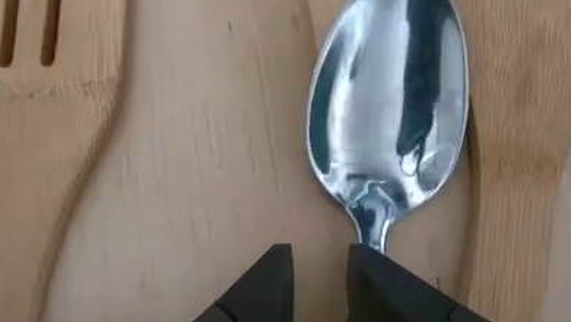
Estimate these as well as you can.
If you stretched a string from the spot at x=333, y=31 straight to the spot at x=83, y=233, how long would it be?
8.1 centimetres
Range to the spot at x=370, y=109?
11.6 centimetres
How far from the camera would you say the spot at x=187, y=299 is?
11.6 centimetres
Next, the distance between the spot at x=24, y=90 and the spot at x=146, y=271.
5.7 centimetres
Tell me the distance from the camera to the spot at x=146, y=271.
11.8 centimetres
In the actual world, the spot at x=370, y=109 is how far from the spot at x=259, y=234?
4.2 centimetres
